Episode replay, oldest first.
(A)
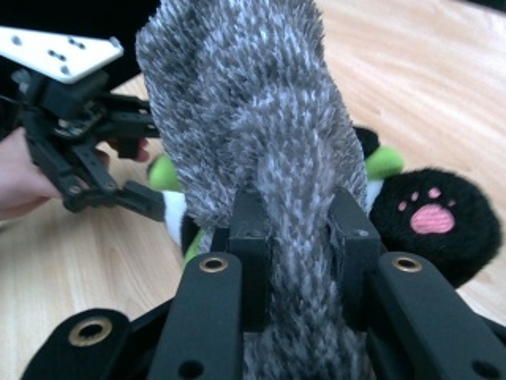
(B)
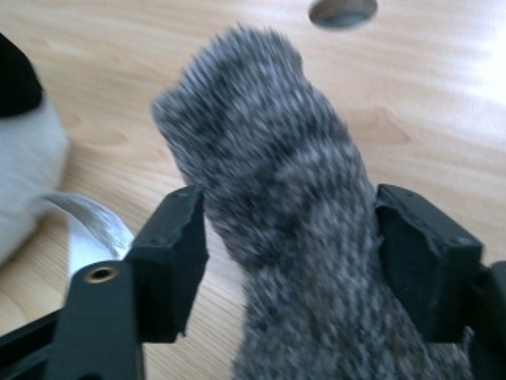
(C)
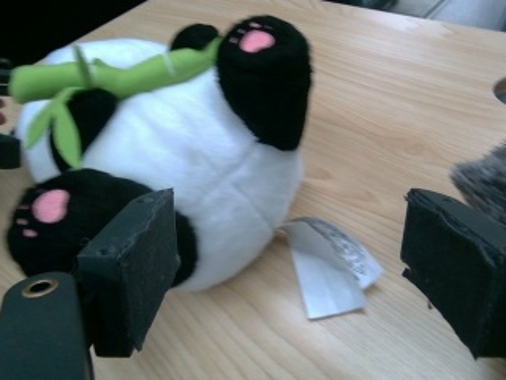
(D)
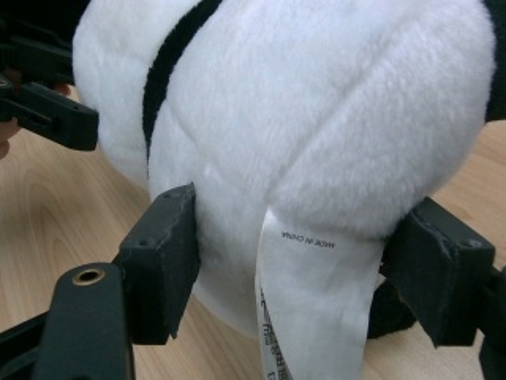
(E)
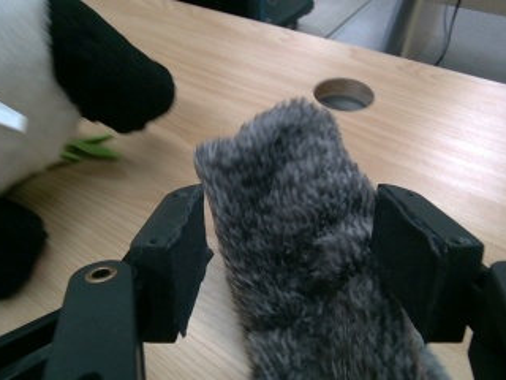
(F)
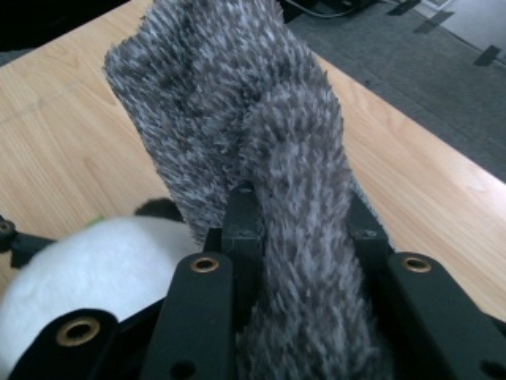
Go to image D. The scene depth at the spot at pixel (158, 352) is 8 inches.
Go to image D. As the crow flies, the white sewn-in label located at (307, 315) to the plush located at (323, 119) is 2 inches.
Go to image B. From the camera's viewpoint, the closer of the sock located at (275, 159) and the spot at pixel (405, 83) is the sock located at (275, 159).
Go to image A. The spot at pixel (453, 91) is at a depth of 13 inches.
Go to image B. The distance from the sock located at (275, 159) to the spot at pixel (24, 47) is 14 inches.
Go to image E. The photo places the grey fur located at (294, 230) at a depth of 5 inches.
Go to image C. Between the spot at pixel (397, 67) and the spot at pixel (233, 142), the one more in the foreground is the spot at pixel (233, 142).
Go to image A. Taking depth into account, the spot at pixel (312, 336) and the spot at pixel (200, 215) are 2 inches apart.
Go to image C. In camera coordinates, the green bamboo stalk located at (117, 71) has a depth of 7 inches.
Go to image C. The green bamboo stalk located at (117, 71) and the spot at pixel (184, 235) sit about 4 inches from each other.
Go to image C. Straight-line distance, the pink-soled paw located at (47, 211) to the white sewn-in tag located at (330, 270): 6 inches.
